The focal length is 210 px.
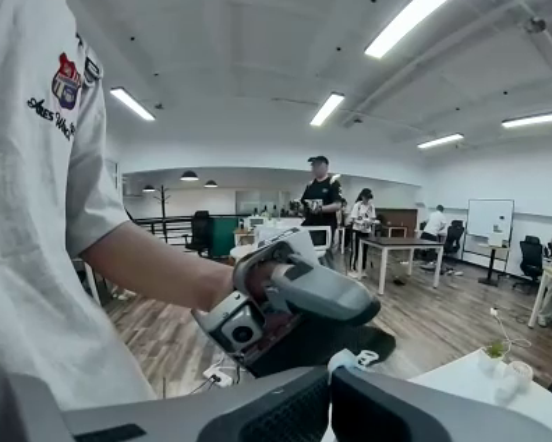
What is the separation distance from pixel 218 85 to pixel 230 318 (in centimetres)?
524.0

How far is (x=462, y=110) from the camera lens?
10.033 feet

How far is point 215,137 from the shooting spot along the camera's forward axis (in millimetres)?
5195

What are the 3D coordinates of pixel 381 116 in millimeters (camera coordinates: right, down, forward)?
(2295, -2556, 4411)

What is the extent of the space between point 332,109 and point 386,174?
10.206 feet

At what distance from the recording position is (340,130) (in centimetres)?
528.9

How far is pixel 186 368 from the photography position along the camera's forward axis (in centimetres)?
137.8

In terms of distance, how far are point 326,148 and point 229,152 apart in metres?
2.40

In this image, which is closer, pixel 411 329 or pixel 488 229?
pixel 411 329

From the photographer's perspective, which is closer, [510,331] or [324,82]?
[510,331]

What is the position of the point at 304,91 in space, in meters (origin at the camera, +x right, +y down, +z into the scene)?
(0.477, -2.745, 4.248)

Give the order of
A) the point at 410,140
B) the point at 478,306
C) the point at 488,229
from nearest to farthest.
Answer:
the point at 478,306 → the point at 488,229 → the point at 410,140

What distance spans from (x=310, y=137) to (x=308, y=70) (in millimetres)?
1869

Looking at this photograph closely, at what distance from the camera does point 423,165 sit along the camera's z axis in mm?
5409

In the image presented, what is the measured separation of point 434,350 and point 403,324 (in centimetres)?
52.1

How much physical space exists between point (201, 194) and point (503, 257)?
8164mm

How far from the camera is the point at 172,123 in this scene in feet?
16.82

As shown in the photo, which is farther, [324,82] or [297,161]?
[297,161]

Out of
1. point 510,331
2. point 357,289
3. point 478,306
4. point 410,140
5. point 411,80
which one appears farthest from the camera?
point 410,140

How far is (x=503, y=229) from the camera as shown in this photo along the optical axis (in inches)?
113.76

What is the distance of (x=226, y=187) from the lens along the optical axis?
6590mm

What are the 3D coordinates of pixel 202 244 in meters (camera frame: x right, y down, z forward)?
(-1.676, 0.502, 4.888)

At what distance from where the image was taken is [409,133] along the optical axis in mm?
4768
